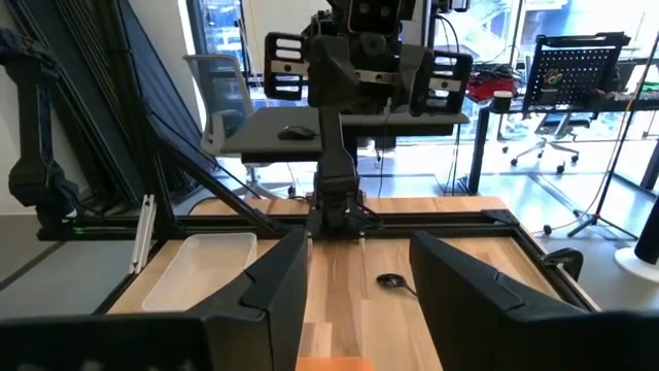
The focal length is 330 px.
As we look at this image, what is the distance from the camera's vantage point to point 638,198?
8.371ft

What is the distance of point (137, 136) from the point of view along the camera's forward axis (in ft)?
1.998

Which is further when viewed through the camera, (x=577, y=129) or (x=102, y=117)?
(x=577, y=129)

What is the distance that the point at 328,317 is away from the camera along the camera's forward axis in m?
0.503

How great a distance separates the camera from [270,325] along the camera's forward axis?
0.059 m

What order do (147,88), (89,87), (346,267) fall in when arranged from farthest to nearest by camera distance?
(147,88), (89,87), (346,267)

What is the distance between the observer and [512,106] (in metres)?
2.124

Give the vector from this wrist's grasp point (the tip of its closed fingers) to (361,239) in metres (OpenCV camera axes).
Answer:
(0.043, 0.094, 0.581)

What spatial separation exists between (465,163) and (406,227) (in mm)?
2603

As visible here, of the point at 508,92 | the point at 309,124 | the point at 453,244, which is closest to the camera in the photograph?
the point at 453,244

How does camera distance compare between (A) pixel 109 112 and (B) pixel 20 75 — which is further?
(A) pixel 109 112

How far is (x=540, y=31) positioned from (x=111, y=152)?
390.3 cm

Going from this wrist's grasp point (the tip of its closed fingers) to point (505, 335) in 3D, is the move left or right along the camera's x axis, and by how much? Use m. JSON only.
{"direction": "right", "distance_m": 0.020}

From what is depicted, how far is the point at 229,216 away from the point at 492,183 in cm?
265.6

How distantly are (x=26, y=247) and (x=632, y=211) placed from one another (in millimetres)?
4181

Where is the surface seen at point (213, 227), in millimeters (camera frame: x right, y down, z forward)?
(-266, 92, 725)

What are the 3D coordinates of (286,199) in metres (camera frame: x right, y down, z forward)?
(-0.124, 0.036, 0.845)

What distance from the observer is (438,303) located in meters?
0.085

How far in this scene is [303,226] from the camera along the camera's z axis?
2.318ft

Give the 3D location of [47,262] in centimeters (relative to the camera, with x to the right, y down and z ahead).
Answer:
(-175.9, 47.1, 201.0)

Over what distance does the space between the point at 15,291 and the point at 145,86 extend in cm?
165.4

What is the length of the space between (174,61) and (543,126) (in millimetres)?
3485

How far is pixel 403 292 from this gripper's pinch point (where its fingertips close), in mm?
478

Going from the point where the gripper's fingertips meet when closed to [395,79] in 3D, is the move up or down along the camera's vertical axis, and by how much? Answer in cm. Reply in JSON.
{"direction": "up", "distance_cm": 11.3}

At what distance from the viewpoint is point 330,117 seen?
2.136 feet

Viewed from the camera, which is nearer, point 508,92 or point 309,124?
point 309,124

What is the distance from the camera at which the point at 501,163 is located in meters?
3.260
